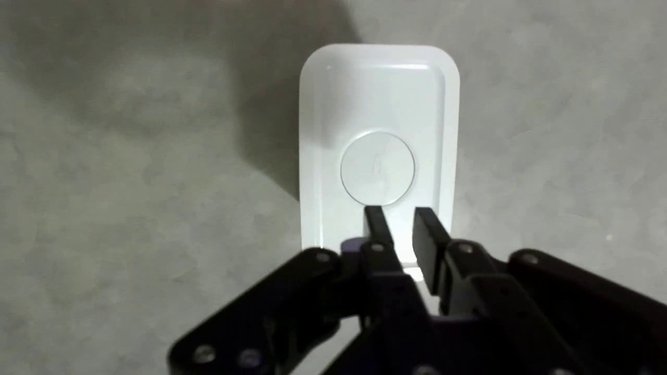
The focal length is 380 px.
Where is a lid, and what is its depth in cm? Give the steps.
Location: (385, 99)
Opposite edges: (299, 159), (456, 165)
Span in the image = sqrt((456 - 299)^2 + (165 - 159)^2) = 157 px
True span: about 10.7 cm
Depth = focal length * true span / span in the image = 380 * 10.7 / 157 = 25.9 cm
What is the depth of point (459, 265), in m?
0.120
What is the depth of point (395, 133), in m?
0.254
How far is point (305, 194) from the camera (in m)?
0.257
